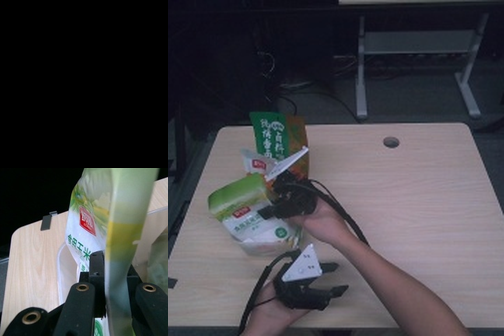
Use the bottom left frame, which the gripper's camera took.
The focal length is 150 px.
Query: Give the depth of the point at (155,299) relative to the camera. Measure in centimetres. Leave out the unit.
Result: 6.0
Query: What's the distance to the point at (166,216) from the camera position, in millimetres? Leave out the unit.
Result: 173
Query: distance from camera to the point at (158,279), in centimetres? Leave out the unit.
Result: 16.4
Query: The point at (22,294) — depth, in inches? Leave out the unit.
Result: 10.4
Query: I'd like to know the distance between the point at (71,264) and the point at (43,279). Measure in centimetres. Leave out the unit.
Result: 10.7
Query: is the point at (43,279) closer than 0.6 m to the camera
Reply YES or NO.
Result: YES
